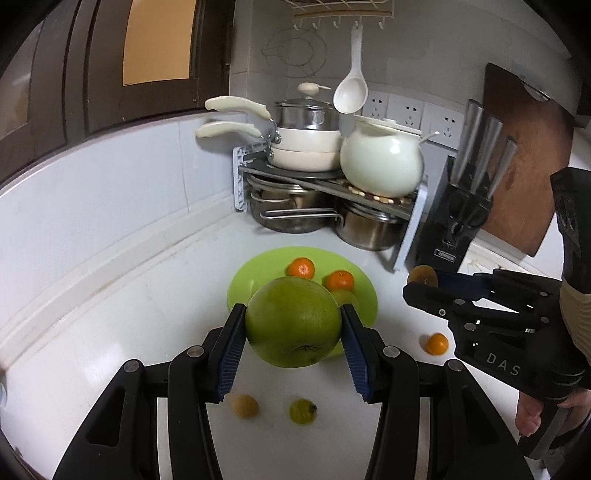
What depth does the camera see the large green citrus fruit seen at (x=294, y=323) at (centimetres)? Round it. Don't use digits.
Nine centimetres.
closest to cam between the pot rack seen at (x=325, y=185) and the small green fruit seen at (x=303, y=410)?
The small green fruit.
In terms of depth, which comes first from the camera: the loose tangerine seen at (x=437, y=343) or the black knife block seen at (x=458, y=218)?
The loose tangerine.
What distance is the small tan fruit seen at (x=245, y=405) from the camera at (centimetres)? Round it. Don't use digits.
Nineteen centimetres.
Depth to the green plate seen at (x=240, y=284), please. I need it in centimetres. Round it. Don't use digits.
Thirty-four centimetres.
For this photo, is point (x=135, y=241) or the white counter seen at (x=111, y=314) closer to the camera?
The white counter seen at (x=111, y=314).
Can you tell how far point (x=275, y=384) is from the camera (centimetres)? Round it. Don't use digits.
Twenty-three centimetres.
